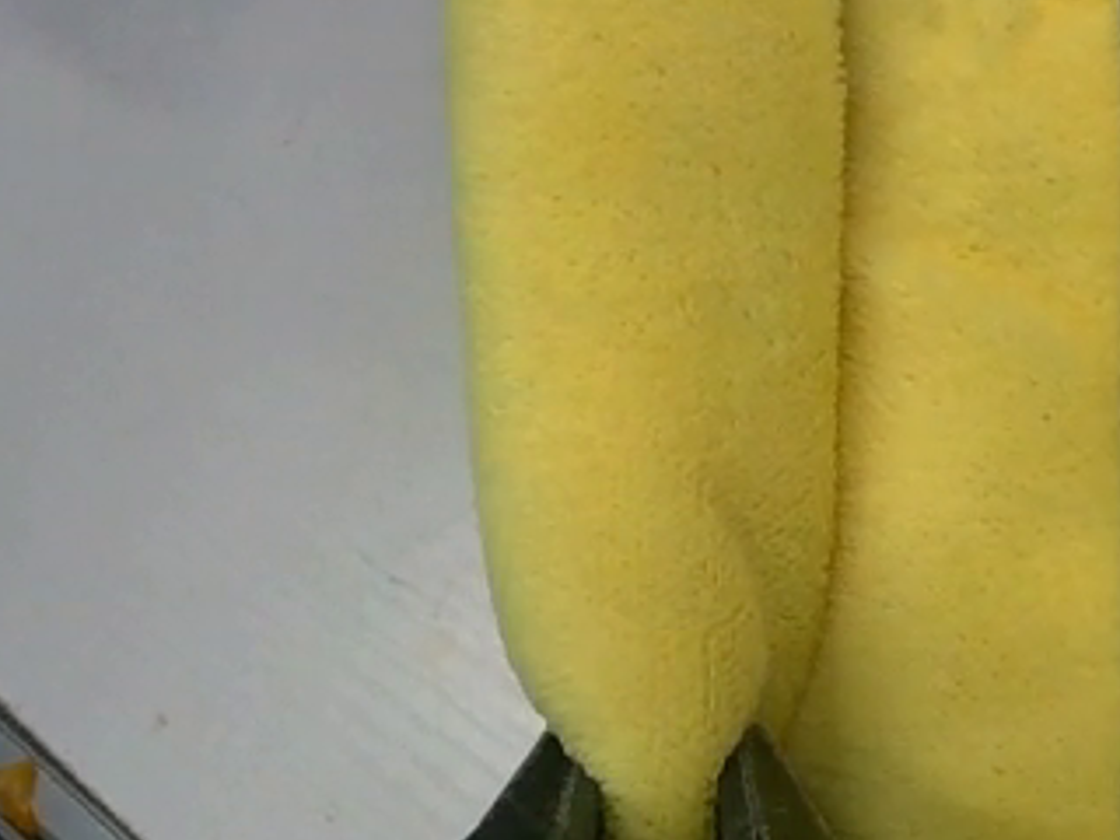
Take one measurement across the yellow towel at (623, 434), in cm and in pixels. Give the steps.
Real size ≈ 3.7 cm
Endpoints: (474, 434), (834, 434)
Size in pixels = 834 − 474 = 360 px
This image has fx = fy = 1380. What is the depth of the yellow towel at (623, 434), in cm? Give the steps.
Distance from the camera = focal length × real size ÷ size in pixels = 1380 × 3.7 ÷ 360 = 14.2 cm
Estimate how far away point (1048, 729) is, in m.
0.140
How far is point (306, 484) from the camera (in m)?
0.195
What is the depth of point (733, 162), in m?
0.137
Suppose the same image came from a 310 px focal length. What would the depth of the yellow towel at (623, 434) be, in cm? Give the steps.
Distance from the camera = focal length × real size ÷ size in pixels = 310 × 3.7 ÷ 360 = 3.2 cm
